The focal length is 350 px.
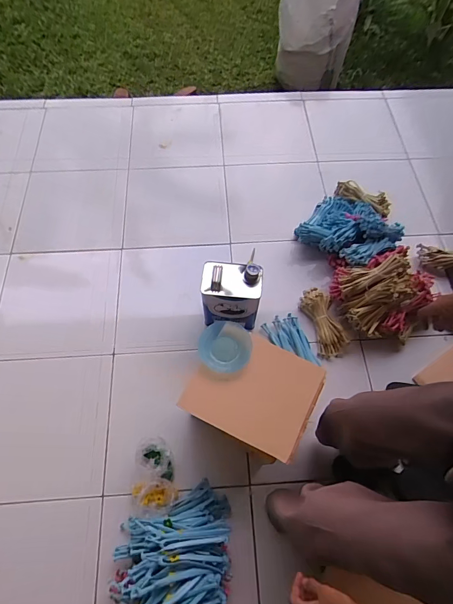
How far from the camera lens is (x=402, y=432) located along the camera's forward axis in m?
0.60

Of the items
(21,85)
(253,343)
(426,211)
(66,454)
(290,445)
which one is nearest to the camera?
(290,445)

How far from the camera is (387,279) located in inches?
39.93

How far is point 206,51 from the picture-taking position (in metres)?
2.03

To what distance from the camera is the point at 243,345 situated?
0.86 m

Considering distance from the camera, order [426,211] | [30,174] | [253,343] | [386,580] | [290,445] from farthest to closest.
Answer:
1. [426,211]
2. [30,174]
3. [253,343]
4. [290,445]
5. [386,580]

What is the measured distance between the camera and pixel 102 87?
76.13 inches

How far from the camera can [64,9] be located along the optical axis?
2132 millimetres

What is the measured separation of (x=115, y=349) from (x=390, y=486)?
0.87m

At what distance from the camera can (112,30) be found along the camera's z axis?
2.09 metres

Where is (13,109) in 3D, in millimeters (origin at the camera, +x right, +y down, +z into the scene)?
(-903, -813, 1499)

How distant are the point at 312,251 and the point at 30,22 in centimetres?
227.1

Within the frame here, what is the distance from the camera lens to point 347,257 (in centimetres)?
109.1

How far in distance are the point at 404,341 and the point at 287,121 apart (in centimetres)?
112.3

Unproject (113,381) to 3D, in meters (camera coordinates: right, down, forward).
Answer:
(-0.342, 0.239, 1.069)

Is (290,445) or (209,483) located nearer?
(290,445)

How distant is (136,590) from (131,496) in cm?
23.1

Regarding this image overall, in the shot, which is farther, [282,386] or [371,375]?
[371,375]

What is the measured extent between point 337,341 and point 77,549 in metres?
0.90

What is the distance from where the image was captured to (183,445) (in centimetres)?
97.0

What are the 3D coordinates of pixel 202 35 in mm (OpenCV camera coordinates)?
(-140, -1554, 2063)

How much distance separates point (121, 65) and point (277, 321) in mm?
1794

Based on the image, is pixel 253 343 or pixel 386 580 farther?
pixel 253 343
